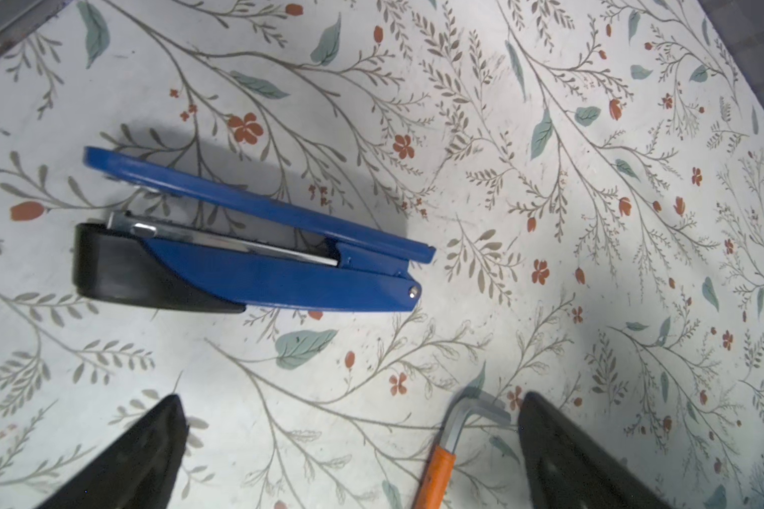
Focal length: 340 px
> To carry the orange-handled pick at (477,404) over to the blue stapler at (149,262), should the arm head toward the right side of the frame?
No.
> With y measured upward from the image's bottom edge, which of the orange-handled pick at (477,404) or the blue stapler at (149,262) comes first when sorting by y ascending?
The orange-handled pick.
> To spot the blue stapler at (149,262) near the beginning of an edge-to-edge sweep of the photo, should the sweep begin at the right or left edge?
Left.
